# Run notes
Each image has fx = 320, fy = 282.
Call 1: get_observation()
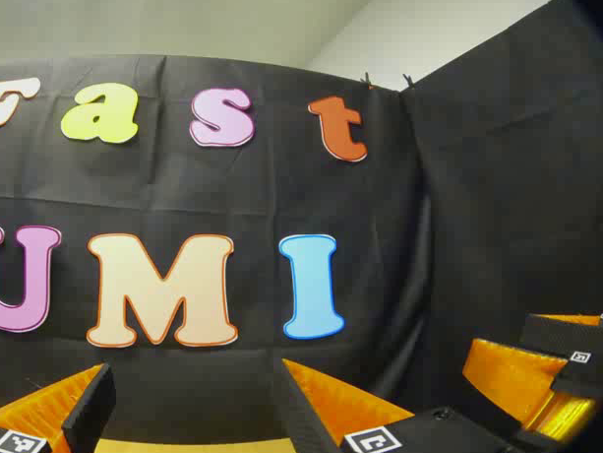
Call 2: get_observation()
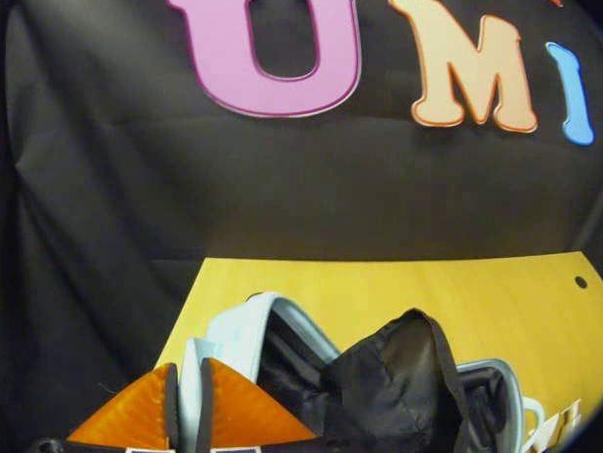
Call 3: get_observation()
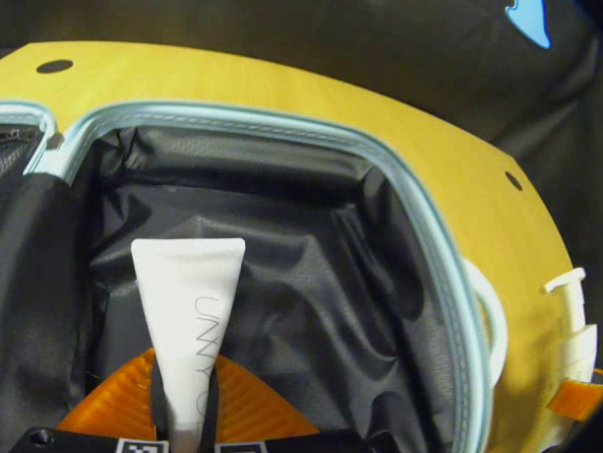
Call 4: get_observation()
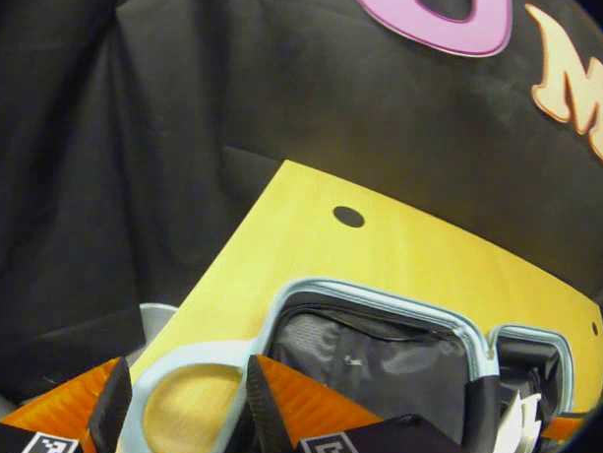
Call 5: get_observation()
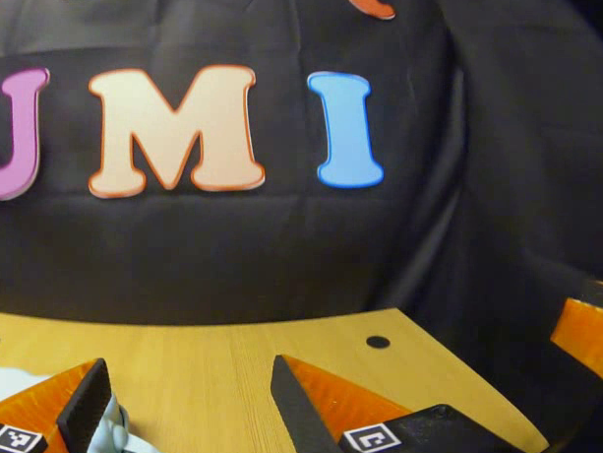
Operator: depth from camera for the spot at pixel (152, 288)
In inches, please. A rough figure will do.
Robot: 23
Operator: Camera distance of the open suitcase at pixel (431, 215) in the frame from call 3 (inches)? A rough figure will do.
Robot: 8
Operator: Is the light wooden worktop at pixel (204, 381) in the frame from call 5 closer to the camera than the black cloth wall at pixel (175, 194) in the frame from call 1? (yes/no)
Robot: Yes.
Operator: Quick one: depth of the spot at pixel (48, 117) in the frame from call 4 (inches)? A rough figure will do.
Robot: 15
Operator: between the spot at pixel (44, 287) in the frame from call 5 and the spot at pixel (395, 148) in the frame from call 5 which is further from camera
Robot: spot at pixel (395, 148) in the frame from call 5
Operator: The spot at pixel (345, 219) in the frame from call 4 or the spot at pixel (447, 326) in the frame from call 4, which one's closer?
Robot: spot at pixel (447, 326) in the frame from call 4
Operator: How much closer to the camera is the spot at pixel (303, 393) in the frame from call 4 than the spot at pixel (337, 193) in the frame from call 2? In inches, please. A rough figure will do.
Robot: 19
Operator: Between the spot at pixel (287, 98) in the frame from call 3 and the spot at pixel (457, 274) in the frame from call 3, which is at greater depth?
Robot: spot at pixel (287, 98) in the frame from call 3
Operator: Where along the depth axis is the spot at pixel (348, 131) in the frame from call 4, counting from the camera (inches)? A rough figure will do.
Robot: 22
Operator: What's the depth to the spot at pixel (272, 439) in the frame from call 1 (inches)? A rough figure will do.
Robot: 25
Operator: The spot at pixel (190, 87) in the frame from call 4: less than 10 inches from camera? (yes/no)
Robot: No.
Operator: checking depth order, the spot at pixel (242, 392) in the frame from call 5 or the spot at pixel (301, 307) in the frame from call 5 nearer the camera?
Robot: spot at pixel (242, 392) in the frame from call 5
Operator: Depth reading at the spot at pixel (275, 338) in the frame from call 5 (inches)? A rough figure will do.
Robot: 23
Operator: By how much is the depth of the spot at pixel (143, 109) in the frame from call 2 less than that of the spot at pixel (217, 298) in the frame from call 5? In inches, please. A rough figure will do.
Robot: 6
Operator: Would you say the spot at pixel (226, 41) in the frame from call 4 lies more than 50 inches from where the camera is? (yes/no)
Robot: No.
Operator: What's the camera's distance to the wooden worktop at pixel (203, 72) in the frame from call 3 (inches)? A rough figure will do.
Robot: 15
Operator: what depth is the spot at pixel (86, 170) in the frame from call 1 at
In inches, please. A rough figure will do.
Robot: 25
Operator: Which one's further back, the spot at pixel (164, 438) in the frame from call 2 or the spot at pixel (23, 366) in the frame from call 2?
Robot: spot at pixel (23, 366) in the frame from call 2
